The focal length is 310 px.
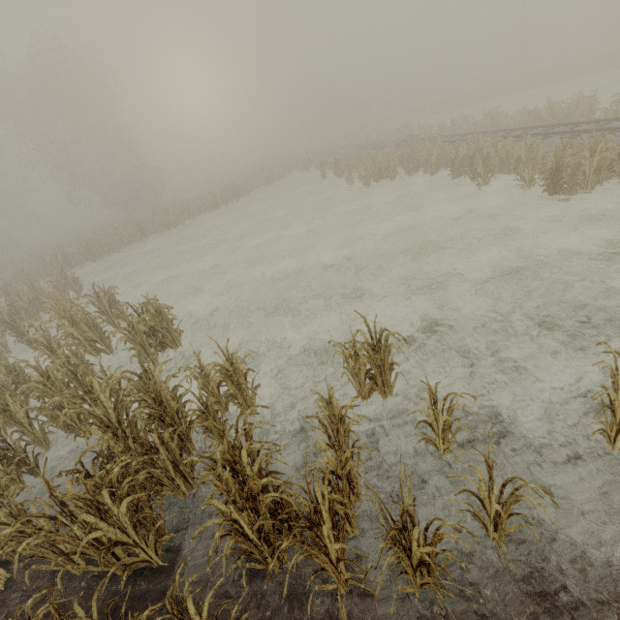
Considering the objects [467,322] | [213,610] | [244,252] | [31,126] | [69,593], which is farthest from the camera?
[31,126]

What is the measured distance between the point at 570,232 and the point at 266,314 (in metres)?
9.22

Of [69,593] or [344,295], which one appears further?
[344,295]

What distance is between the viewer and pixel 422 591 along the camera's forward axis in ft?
10.7

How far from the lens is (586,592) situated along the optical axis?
9.68 ft

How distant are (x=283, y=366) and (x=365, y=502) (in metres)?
3.62

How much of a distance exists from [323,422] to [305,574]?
1946 millimetres

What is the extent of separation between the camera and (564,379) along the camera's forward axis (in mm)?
4961

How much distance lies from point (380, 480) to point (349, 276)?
706 centimetres

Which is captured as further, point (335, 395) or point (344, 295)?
point (344, 295)

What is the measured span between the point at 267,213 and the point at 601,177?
18.0m

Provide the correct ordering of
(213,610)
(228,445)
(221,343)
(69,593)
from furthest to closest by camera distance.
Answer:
1. (221,343)
2. (69,593)
3. (213,610)
4. (228,445)

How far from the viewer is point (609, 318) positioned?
19.0 feet

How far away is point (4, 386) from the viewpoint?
317 inches

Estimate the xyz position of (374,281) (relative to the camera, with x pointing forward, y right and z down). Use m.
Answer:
(9.70, 2.01, -0.89)

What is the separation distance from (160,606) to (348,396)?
387 cm

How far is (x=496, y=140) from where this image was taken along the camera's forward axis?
542 inches

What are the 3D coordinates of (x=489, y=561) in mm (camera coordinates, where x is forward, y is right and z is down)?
(3328, 1929, 2699)

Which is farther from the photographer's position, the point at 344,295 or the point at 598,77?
the point at 598,77

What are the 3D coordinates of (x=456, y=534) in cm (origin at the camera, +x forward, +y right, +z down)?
(362, 171, 262)

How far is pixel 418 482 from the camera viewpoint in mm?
4215
